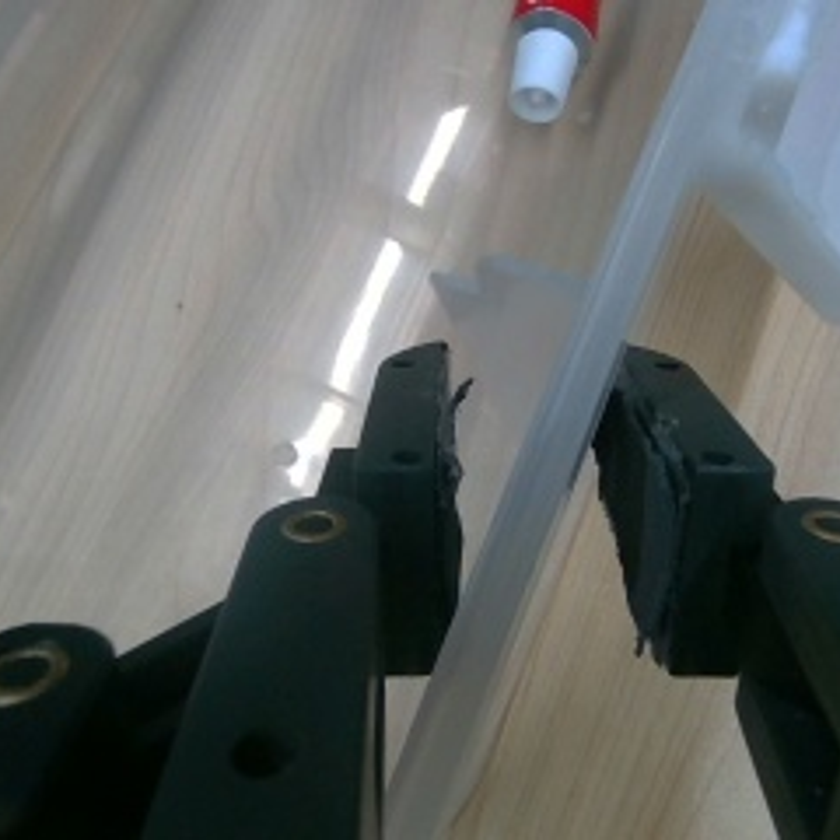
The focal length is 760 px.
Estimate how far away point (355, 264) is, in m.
0.193
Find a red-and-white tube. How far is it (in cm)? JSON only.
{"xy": [530, 96], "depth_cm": 17.9}
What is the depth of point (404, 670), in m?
0.083
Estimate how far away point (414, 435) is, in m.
0.087
